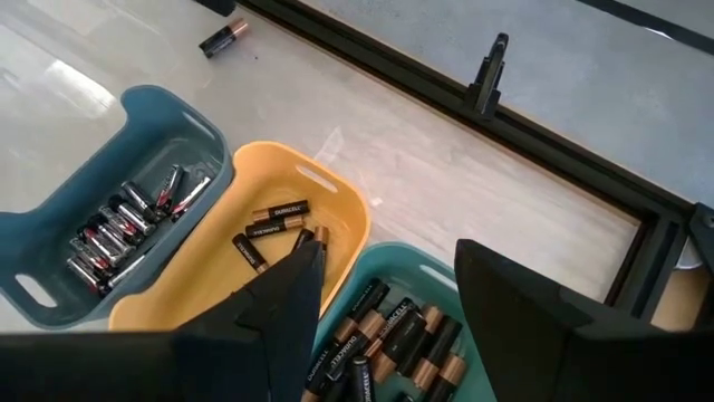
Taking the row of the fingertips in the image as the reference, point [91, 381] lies below it.
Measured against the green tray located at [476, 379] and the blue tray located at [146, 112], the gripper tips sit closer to the green tray.
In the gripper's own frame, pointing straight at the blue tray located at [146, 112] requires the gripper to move up.
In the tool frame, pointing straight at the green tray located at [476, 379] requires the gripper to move down.
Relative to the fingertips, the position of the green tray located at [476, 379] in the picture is lower.
